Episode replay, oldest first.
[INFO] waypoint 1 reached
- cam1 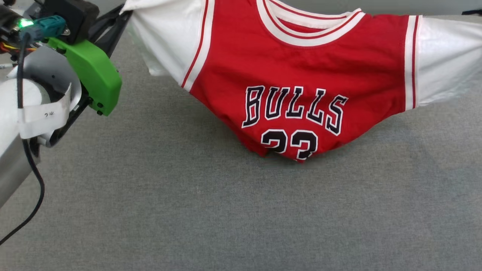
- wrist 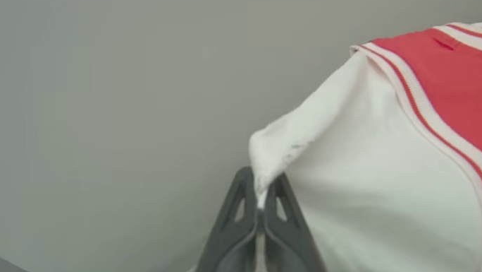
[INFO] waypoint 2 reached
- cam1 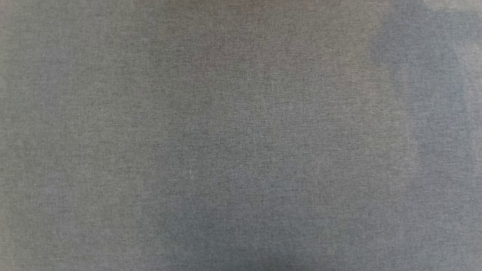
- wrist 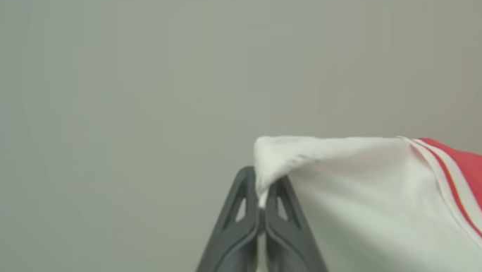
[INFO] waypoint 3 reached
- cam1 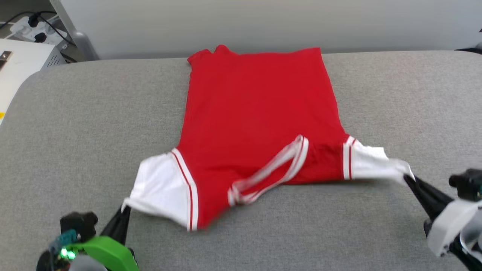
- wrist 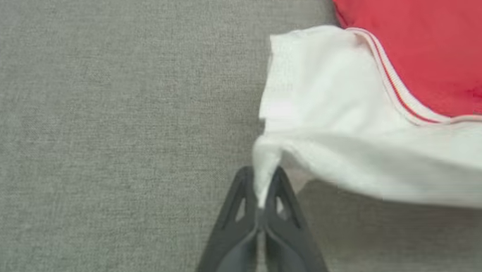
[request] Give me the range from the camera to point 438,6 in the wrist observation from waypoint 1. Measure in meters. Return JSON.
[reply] {"estimate_m": 0.595}
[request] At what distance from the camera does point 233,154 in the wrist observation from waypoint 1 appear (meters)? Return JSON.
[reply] {"estimate_m": 0.584}
